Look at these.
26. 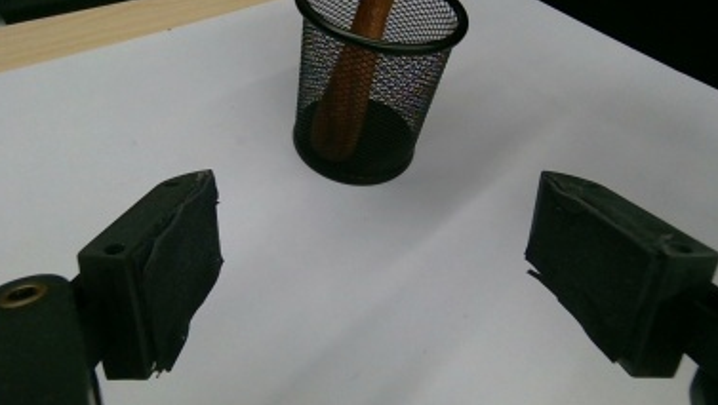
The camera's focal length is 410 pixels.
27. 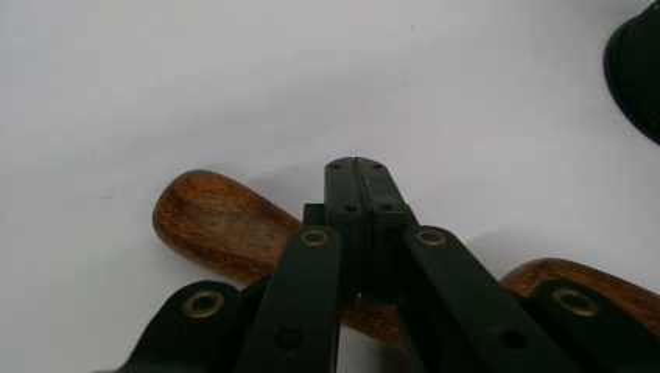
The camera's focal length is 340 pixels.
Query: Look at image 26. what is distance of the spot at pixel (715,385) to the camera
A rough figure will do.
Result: 6 centimetres
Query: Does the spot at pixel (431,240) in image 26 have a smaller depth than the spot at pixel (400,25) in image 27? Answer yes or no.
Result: no
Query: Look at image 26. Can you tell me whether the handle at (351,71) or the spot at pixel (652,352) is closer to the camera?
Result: the spot at pixel (652,352)
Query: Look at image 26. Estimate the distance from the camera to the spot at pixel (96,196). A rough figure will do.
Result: 22 centimetres
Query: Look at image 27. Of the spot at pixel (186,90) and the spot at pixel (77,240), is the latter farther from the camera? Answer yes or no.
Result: no
